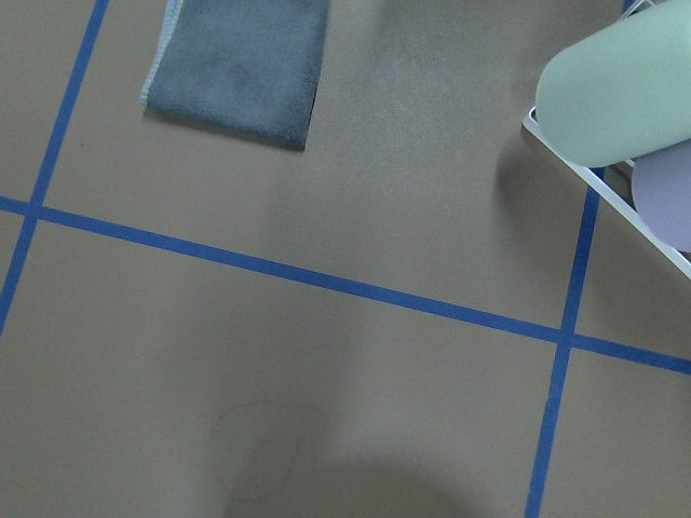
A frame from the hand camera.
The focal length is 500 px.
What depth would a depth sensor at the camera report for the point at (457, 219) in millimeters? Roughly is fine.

The depth is 363 mm.

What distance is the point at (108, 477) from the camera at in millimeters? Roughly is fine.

347 mm.

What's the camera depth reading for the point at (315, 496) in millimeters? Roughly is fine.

I'd estimate 344 mm.

